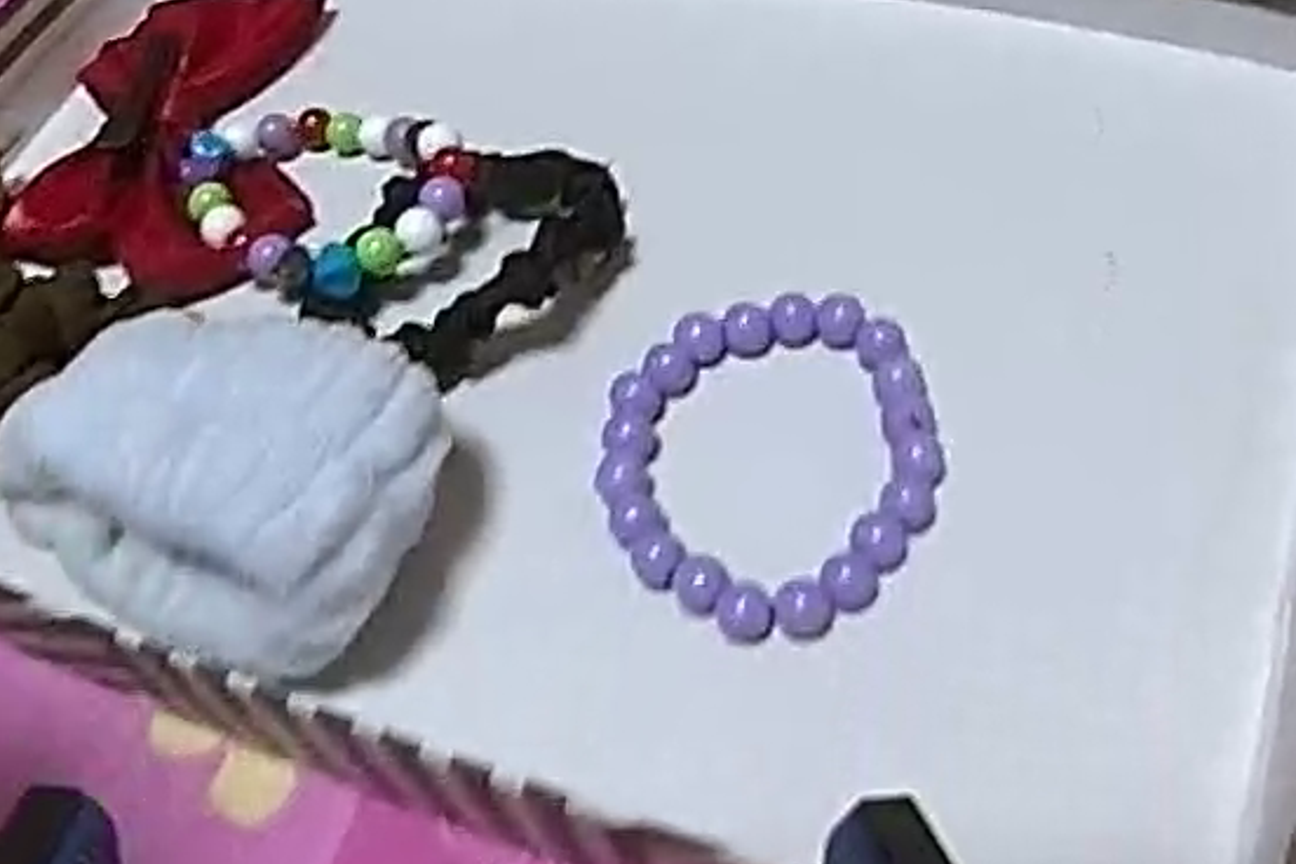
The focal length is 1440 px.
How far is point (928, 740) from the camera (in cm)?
21.3
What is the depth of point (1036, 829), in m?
0.200
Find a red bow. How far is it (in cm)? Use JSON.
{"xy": [111, 205], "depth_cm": 32.1}
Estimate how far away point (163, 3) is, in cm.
36.8
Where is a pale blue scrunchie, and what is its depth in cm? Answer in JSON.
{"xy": [228, 480], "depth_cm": 22.4}
